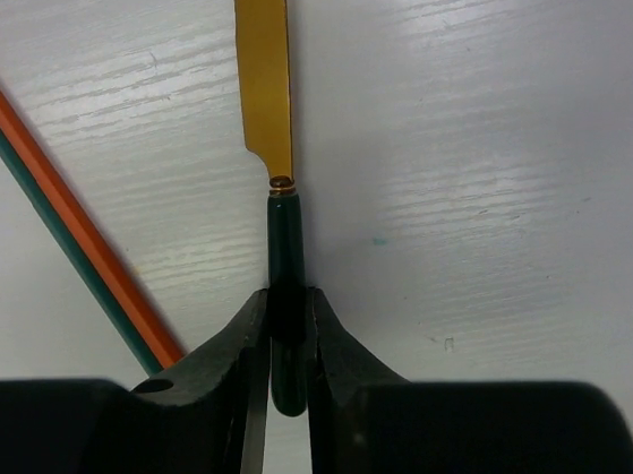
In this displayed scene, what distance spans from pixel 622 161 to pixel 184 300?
0.459 feet

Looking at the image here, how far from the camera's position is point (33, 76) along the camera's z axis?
0.417 ft

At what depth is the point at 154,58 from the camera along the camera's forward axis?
124mm

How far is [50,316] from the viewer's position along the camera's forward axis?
0.157 m

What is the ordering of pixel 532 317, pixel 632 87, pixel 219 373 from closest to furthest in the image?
pixel 219 373
pixel 632 87
pixel 532 317

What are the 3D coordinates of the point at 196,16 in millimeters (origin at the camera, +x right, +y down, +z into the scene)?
(-32, -59, 119)

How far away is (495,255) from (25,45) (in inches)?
5.94

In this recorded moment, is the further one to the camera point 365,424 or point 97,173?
point 97,173

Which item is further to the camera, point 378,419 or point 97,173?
point 97,173

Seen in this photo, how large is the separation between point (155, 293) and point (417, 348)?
91 mm

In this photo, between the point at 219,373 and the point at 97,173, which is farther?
the point at 97,173

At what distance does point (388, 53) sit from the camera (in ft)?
0.394

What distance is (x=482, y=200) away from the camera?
0.436ft

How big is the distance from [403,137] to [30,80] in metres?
0.110

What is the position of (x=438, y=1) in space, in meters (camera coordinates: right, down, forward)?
(0.031, -0.060, 0.115)

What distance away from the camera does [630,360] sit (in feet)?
0.491

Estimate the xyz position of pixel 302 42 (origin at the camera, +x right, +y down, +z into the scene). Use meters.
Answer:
(-0.004, -0.052, 0.120)

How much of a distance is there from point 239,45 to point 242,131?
0.076 feet

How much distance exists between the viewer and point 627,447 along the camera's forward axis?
0.031m

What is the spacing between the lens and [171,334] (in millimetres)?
157

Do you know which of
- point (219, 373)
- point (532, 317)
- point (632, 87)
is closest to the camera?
point (219, 373)

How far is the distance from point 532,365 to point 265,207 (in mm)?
105

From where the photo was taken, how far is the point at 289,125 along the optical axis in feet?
0.408
